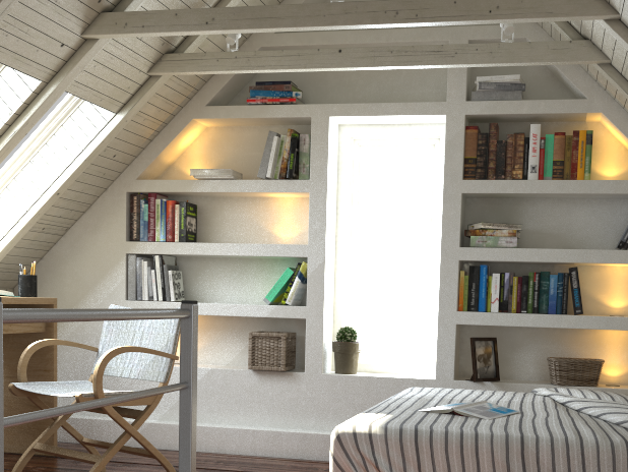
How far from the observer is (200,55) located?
14.4 feet

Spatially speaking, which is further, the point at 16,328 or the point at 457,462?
the point at 16,328

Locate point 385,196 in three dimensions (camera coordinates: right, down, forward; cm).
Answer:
(40, -21, 502)

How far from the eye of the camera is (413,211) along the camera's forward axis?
4.96 m

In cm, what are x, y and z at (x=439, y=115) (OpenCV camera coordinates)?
(63, -59, 461)

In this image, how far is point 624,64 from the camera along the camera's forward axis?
148 inches

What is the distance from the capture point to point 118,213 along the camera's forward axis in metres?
5.03

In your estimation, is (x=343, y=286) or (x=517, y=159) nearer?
(x=517, y=159)

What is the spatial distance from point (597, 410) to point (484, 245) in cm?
156

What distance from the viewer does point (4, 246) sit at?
183 inches

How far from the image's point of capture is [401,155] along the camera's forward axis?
16.4 feet

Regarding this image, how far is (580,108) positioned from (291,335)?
1.85 metres

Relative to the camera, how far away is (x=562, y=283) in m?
4.40

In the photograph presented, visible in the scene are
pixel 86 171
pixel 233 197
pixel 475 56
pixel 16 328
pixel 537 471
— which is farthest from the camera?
pixel 233 197

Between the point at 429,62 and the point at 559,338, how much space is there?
1545 mm

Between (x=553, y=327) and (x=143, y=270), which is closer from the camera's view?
(x=553, y=327)

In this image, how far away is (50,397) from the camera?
4.53 m

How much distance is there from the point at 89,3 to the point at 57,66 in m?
0.32

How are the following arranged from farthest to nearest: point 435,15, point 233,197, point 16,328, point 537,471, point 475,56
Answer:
point 233,197 > point 16,328 > point 475,56 > point 435,15 > point 537,471

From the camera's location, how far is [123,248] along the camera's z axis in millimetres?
5013

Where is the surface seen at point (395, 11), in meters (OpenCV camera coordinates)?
(0.31, -0.82, 3.53)

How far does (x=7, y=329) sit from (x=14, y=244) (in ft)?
1.98

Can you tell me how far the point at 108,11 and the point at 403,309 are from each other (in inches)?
84.0
